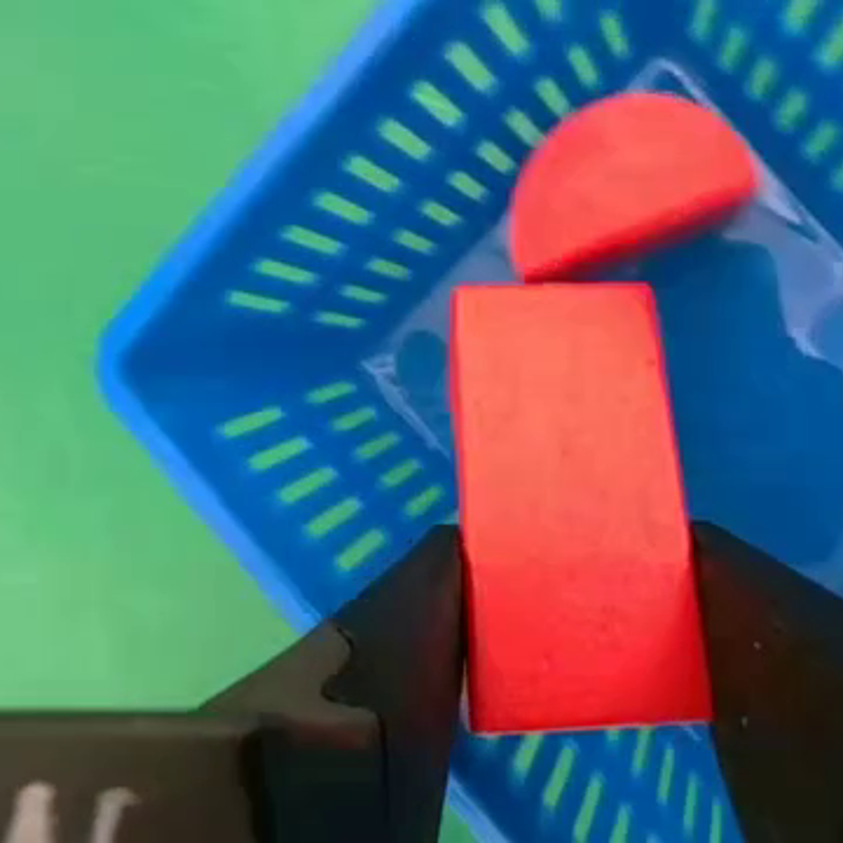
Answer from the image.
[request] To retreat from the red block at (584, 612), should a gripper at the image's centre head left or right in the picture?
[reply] Left.
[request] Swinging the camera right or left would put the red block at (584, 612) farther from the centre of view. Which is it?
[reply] Left.
